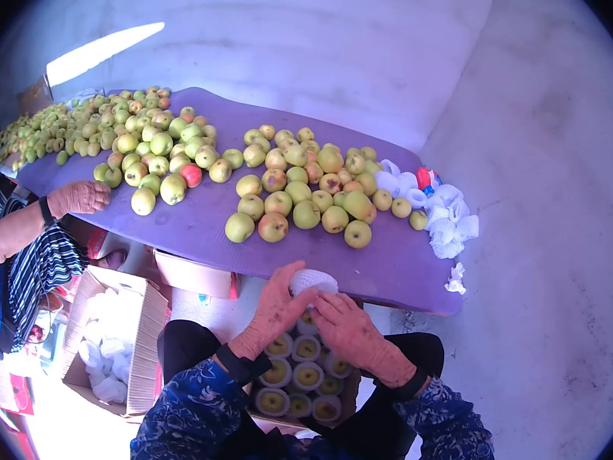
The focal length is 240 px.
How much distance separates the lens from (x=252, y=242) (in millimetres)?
506

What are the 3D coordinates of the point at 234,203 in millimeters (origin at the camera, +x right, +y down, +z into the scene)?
(-179, -67, 567)

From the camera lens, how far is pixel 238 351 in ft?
0.92

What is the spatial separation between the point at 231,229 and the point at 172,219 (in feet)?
0.56

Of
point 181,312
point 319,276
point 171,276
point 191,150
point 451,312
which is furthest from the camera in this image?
point 181,312

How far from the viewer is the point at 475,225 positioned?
0.54 meters

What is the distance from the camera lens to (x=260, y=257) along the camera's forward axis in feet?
1.60

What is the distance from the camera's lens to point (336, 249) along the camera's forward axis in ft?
1.80

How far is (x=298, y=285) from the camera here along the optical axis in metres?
0.37

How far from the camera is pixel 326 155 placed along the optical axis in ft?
2.06

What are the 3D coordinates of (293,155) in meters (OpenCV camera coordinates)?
(-0.035, -0.200, 0.614)

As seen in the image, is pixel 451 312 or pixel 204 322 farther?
pixel 204 322

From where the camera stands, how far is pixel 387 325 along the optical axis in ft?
3.00

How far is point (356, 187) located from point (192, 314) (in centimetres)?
70.5

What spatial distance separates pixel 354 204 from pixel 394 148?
0.62m

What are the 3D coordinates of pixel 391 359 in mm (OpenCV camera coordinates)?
(123, 186, 287)

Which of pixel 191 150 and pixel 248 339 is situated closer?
pixel 248 339

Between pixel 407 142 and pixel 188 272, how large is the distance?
1.05m

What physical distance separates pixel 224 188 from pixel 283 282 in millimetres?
358

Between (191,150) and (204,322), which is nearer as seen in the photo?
(191,150)

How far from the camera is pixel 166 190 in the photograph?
1.598ft

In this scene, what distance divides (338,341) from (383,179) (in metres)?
0.53

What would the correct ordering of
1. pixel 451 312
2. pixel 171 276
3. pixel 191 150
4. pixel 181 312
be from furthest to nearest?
pixel 181 312, pixel 171 276, pixel 191 150, pixel 451 312
